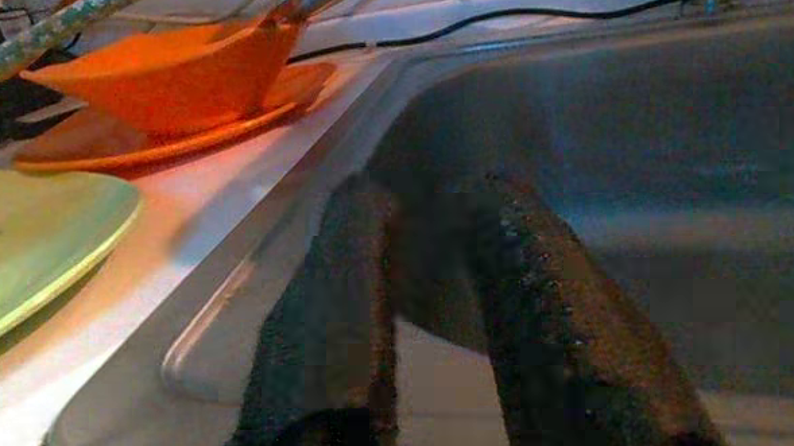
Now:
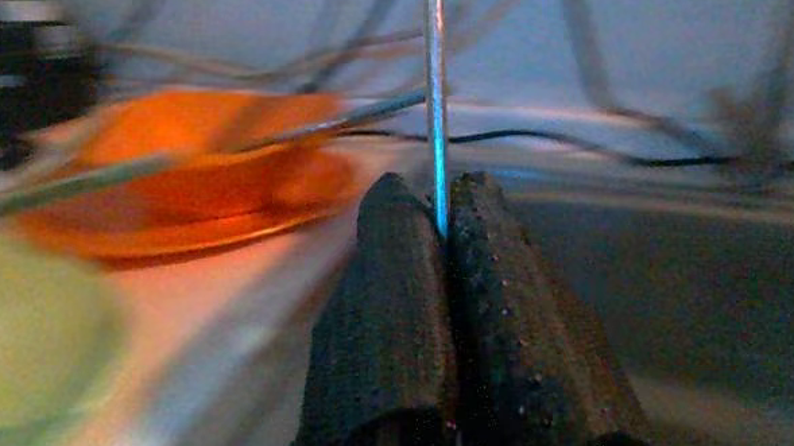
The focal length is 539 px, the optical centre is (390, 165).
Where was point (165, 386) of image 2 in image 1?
[185, 235]
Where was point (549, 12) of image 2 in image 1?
out of view
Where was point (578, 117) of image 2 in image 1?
out of view
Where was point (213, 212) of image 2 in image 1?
[202, 120]
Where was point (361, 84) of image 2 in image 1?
hidden
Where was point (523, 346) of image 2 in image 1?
on the gripper
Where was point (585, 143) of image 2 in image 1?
[550, 12]
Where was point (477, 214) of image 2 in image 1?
on the gripper
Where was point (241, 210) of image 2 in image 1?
[226, 119]
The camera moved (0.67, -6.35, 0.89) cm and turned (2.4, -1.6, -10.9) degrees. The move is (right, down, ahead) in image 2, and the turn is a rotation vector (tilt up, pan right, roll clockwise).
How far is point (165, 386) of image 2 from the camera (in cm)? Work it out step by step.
Match in image 1: (185, 235)
Lens distortion: small
With the camera's turn undone = (185, 235) rotated by (-2.4, 1.6, 10.9) degrees = (189, 219)
Disparity in y = 219 - 386 = -167 px
Pixels from centre = 219 - 165 = 54 px
Depth = (focal length * move down - pixels from centre * move ahead) / disparity = (539 * (-6.35) - 54 * 0.89) / (-167) = (-3422.65 - 48.06) / (-167) = -3470.71 / (-167) = 20.8 cm
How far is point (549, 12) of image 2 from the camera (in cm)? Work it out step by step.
Match in image 1: out of view, so can't triangulate
Depth ≈ 43.5 cm
